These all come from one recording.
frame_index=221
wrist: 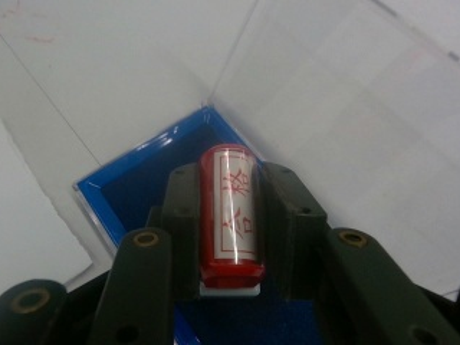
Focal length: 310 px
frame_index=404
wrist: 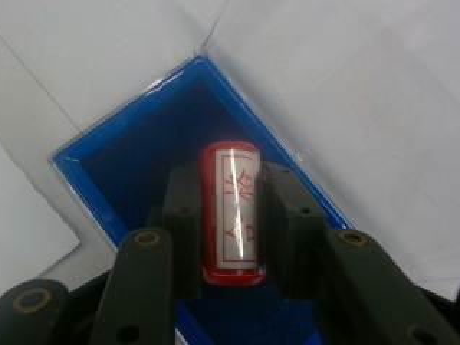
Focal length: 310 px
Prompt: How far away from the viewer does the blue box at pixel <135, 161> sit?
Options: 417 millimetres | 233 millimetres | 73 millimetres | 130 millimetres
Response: 130 millimetres

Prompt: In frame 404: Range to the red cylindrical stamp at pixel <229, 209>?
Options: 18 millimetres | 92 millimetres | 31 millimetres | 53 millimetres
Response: 92 millimetres

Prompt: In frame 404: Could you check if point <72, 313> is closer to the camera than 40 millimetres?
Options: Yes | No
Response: No

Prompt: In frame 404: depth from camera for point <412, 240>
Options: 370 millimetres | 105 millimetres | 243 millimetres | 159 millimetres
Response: 159 millimetres

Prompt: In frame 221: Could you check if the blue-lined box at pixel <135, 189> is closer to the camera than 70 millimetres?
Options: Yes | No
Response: No

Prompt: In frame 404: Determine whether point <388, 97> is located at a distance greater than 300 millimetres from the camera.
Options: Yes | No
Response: No

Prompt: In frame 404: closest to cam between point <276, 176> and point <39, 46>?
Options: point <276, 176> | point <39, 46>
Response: point <276, 176>

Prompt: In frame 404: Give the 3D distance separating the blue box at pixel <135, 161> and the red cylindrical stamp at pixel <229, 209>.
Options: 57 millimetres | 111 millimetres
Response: 57 millimetres

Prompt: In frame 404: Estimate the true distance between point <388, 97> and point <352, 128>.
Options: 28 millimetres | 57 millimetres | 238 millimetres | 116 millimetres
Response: 28 millimetres

